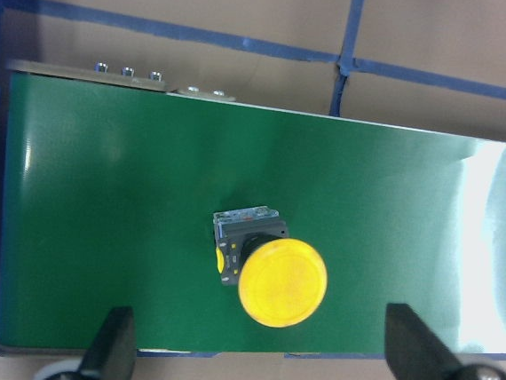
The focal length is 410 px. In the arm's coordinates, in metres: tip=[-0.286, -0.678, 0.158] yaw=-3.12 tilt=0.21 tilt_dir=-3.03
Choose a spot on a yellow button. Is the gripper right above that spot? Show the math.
Yellow button: at (281, 287)
Going straight down, the gripper lands at: (224, 264)
Gap right in the picture ~ 0.021 m
Gap up in the picture ~ -0.002 m
Picture right, in the arm's axes = (cos(yaw), sin(yaw)) = (cos(-3.12), sin(-3.12)) = (-1.000, -0.022)
Picture up, in the arm's axes = (-sin(yaw), cos(yaw)) = (0.022, -1.000)
Move = gap right * picture right + gap up * picture up = 0.021 * (-1.000, -0.022) + (-0.002) * (0.022, -1.000) = (-0.021, 0.002) m
Goal = tip + move = (-0.286, -0.678) + (-0.021, 0.002) = (-0.307, -0.676) m
Distance to move = sqrt((-0.021)**2 + 0.002**2) = 0.021 m
Lined up (within 0.02 m)? 0.021 >= 0.02, so no
